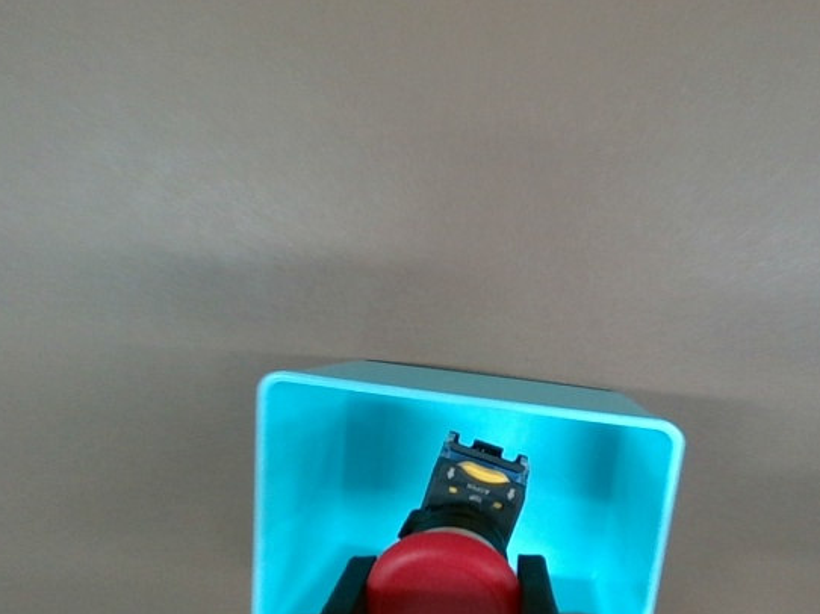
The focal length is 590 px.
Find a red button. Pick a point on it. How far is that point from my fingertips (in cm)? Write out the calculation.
Where the fingertips would meet: pixel (447, 589), depth ≈ 16.4 cm
Red button: pixel (441, 592), depth ≈ 13.6 cm
Ahead = object depth - fingertip depth = 13.6 - 16.4 = -2.8 cm
Right of the fingertips ≈ 0.0 cm
Down from the fingertips ≈ -1.0 cm
Straight-line distance = √(ahead² + right² + down²) = √((-2.8)² + 0.0² + (-1.0)²) = 3.0 cm
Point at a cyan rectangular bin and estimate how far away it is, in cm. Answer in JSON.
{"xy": [350, 433], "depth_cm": 27.1}
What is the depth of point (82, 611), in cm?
30.2
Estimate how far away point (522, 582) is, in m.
0.14
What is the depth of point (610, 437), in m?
0.26
